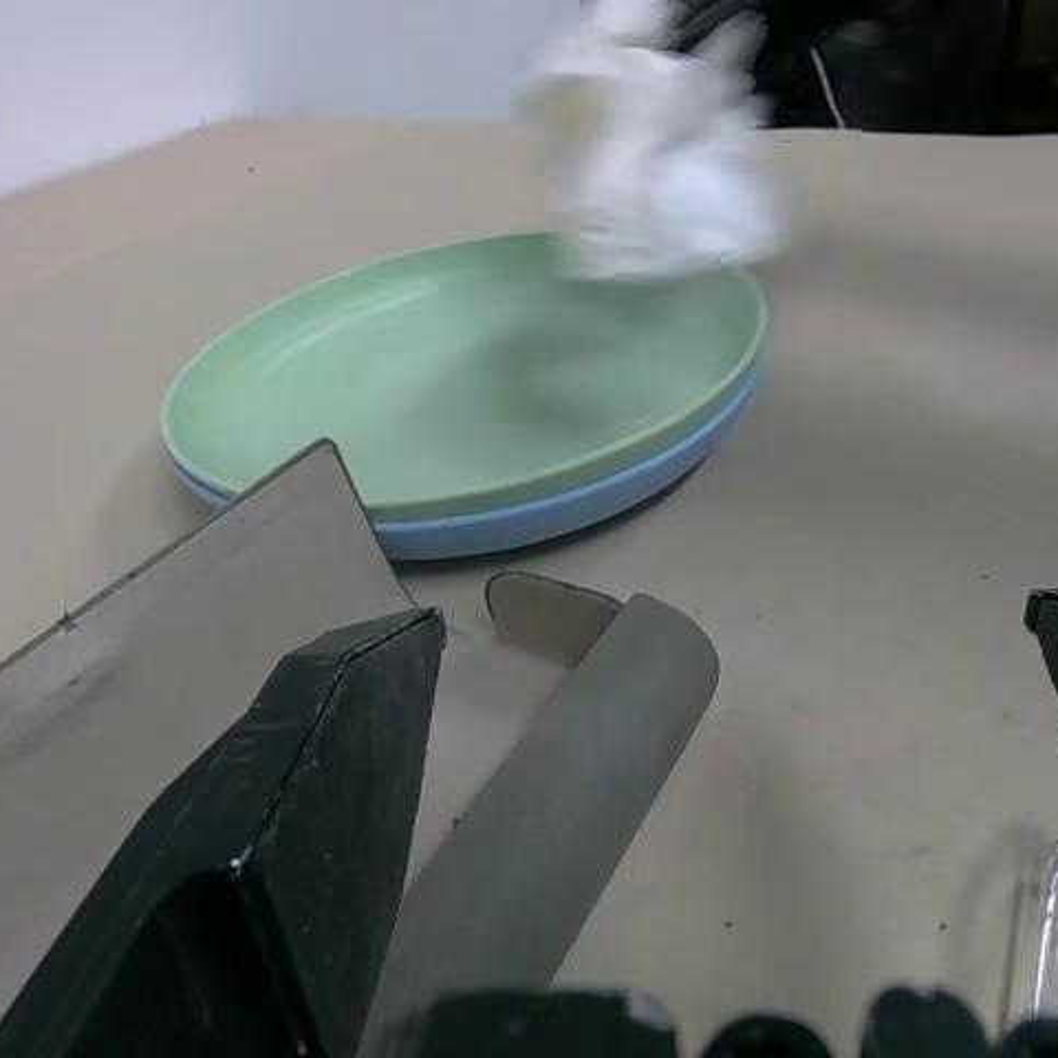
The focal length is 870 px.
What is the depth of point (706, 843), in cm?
16.8
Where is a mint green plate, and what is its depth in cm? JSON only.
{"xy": [477, 380], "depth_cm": 31.7}
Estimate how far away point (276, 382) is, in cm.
30.5
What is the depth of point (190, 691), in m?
0.167
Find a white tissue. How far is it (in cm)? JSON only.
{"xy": [657, 175], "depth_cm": 22.7}
